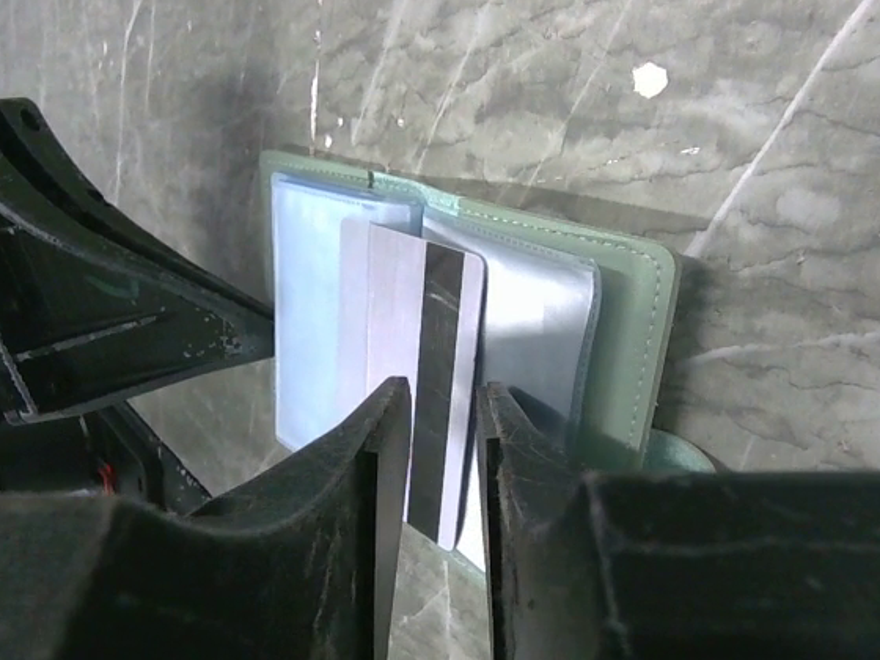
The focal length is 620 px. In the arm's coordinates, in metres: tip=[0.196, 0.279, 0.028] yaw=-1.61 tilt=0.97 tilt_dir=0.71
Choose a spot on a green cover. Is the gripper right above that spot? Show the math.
Green cover: at (638, 269)
Going straight down, the gripper lands at: (468, 381)
Error right in the image: about 0.041 m
Error up in the image: about 0.032 m
Image right, in the arm's axes = (cos(yaw), sin(yaw)) = (cos(-1.61), sin(-1.61)) = (-0.039, -0.999)
Image up, in the arm's axes = (-sin(yaw), cos(yaw)) = (0.999, -0.039)
Move = error right * image right + error up * image up = 0.041 * (-0.039, -0.999) + 0.032 * (0.999, -0.039) = (0.030, -0.042) m
New position = tip + move = (0.196, 0.279) + (0.030, -0.042) = (0.226, 0.237) m
Length of the move = sqrt(0.030^2 + (-0.042)^2) = 0.052 m
Lined up (within 0.02 m)? 0.052 >= 0.02, so no
